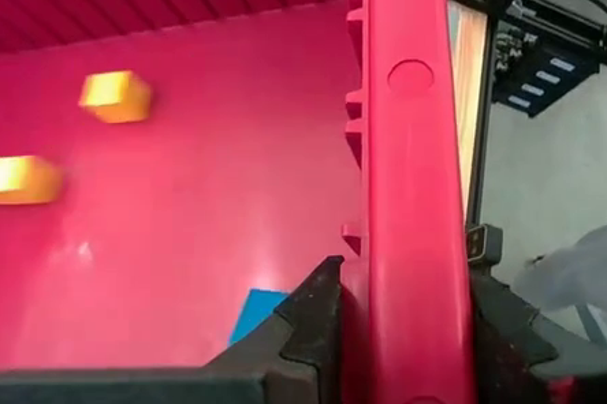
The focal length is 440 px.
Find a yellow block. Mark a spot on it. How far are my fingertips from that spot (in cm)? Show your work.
Where the fingertips would meet: at (392, 275), depth ≈ 11.0 cm
Yellow block: at (11, 179), depth ≈ 22.0 cm
Ahead = object depth − fingertip depth = 22.0 − 11.0 = 11.0 cm
Right of the fingertips ≈ -18.1 cm
Down from the fingertips ≈ -2.8 cm
Straight-line distance = √(ahead² + right² + down²) = √(11.0² + (-18.1)² + (-2.8)²) = 21.4 cm
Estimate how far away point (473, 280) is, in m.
0.088
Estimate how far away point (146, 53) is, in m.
0.266
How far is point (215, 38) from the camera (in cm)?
25.7
